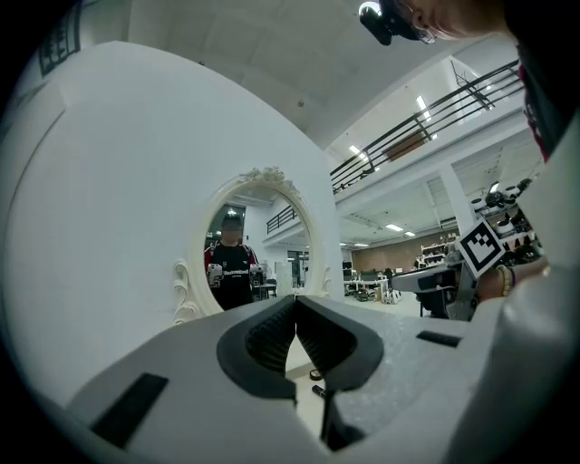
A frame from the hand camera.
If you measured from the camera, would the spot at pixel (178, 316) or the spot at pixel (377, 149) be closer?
The spot at pixel (178, 316).
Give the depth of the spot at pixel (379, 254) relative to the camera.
About 561.4 cm.
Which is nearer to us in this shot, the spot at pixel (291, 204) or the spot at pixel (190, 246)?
The spot at pixel (190, 246).
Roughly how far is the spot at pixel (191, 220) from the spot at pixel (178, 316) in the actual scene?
About 29.8 cm.
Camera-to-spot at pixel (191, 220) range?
About 38.1 cm.
